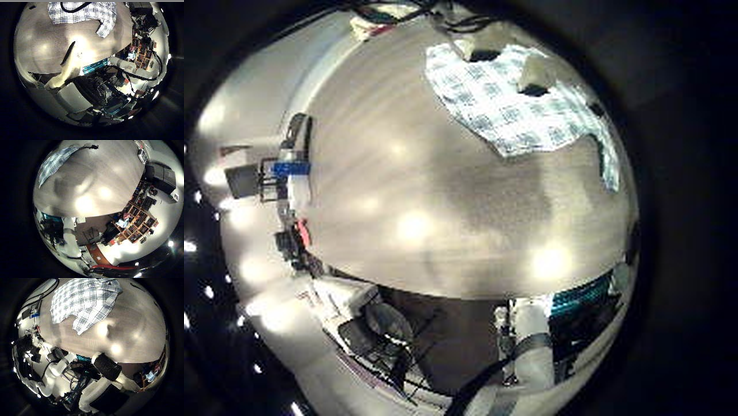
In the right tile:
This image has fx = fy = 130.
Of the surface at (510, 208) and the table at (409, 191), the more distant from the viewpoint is the table at (409, 191).
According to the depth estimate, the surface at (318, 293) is 2290 mm from the camera.
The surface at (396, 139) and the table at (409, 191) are 137 mm apart.
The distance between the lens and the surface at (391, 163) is 295 mm.
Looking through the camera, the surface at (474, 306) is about 1023 mm away.
